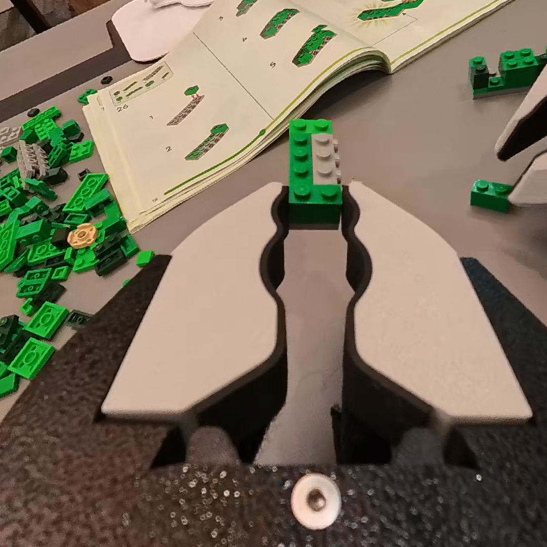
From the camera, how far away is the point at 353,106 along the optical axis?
0.243 m

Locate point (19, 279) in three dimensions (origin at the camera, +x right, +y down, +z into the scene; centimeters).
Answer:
(-14.6, 0.1, 25.7)

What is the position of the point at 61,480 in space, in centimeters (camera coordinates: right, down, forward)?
(-2.8, 2.7, 6.2)

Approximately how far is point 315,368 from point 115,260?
0.417 feet

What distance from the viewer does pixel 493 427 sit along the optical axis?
0.063 metres

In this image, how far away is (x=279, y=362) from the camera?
0.246 ft

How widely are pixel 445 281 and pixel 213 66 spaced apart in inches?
11.16

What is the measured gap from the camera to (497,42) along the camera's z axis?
0.758 ft

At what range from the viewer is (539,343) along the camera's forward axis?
0.238ft

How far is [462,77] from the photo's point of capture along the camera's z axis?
22.5 cm

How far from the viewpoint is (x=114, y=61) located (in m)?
0.384

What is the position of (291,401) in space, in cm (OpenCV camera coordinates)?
(0.8, 4.8, 16.7)

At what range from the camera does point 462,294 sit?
3.28 inches

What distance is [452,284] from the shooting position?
0.281 ft
